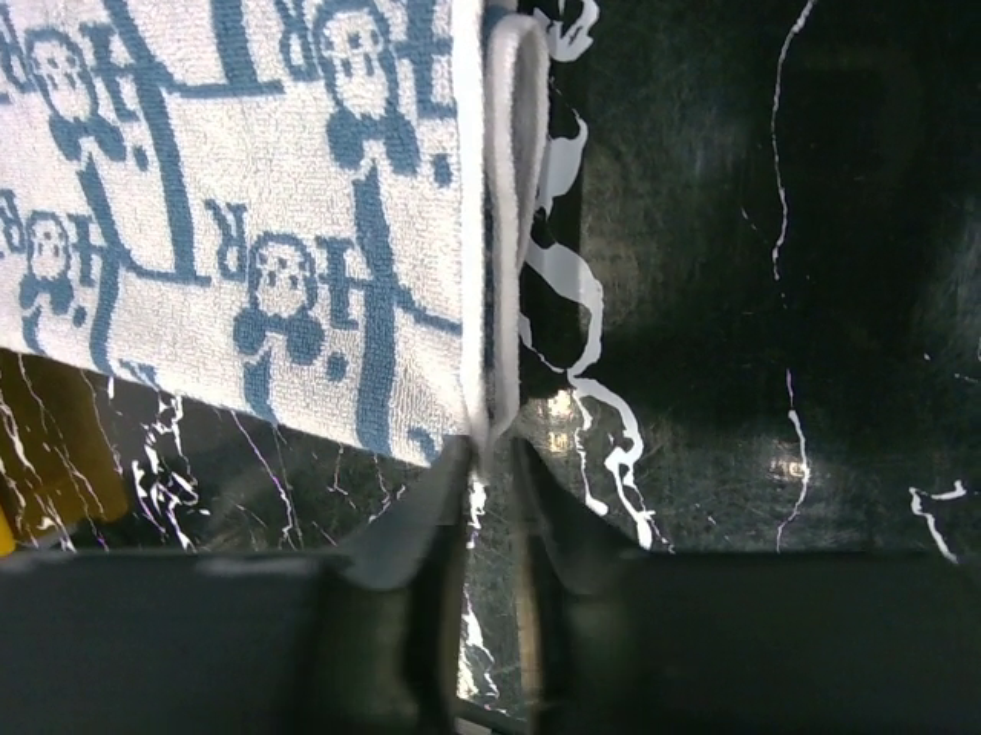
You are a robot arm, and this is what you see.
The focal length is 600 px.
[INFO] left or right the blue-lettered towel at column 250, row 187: left
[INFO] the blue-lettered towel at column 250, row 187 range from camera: 16.6 centimetres
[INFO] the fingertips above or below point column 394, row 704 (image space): above
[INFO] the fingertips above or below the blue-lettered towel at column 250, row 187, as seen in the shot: below
